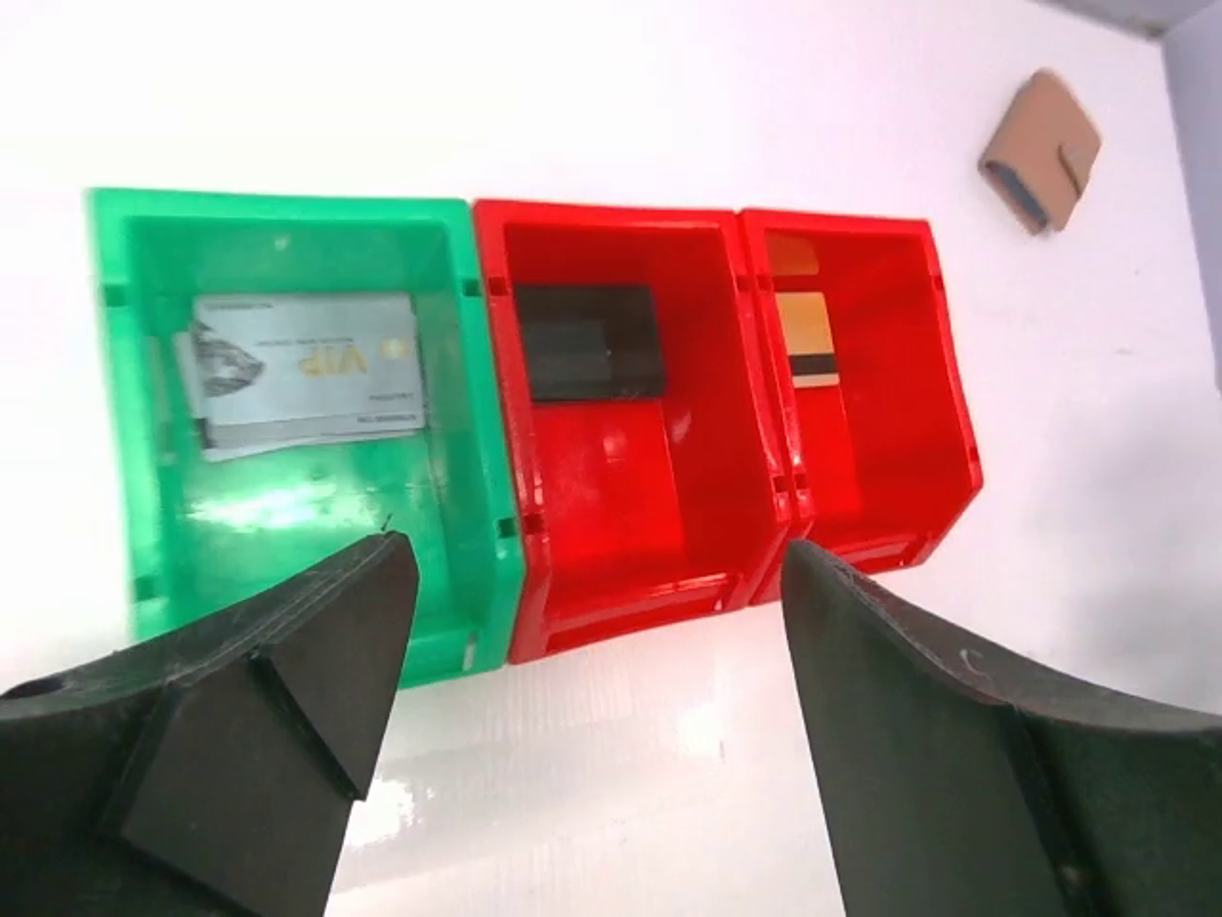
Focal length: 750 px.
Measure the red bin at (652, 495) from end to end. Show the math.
Physical size: about 17.9 cm
Endpoints: (620, 209), (654, 626)
Apparent size = sqrt((654 - 620)^2 + (626 - 209)^2) = 418 px
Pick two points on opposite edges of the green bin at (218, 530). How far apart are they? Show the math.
Physical size: about 11.7 cm
Endpoints: (121, 451), (499, 411)
Apparent size = sqrt((499 - 121)^2 + (451 - 411)^2) = 380 px
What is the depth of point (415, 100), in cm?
35.2
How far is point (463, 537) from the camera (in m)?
0.30
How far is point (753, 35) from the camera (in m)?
0.45
